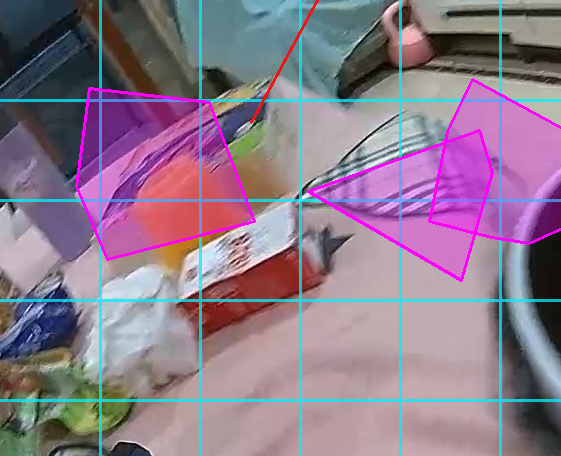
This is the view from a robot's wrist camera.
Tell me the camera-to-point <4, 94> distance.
I'd say 353.9 centimetres.
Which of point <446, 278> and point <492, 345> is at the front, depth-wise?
point <492, 345>
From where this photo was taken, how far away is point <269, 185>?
41.3 centimetres, roughly.
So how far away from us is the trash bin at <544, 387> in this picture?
Roughly 14.0 centimetres from the viewpoint.
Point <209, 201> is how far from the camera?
It's 35.5 centimetres away.
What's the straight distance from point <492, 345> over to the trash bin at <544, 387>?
I get 5.1 centimetres.
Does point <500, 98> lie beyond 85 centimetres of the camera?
yes
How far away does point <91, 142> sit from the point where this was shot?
Looks like 385.3 centimetres.
